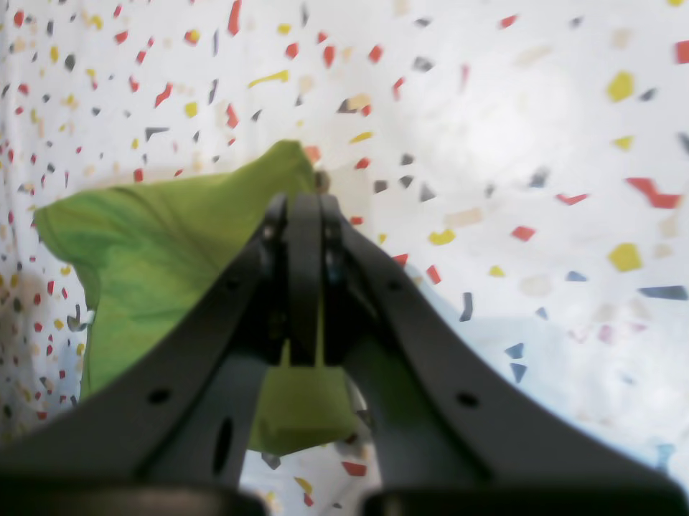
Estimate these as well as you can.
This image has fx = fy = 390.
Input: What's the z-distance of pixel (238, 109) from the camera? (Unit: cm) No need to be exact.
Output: 24 cm
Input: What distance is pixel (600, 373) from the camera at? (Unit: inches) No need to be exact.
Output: 7 in
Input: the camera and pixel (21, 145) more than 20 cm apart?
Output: yep
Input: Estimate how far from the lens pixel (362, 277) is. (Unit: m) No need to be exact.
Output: 0.09 m
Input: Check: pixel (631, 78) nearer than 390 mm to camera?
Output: yep
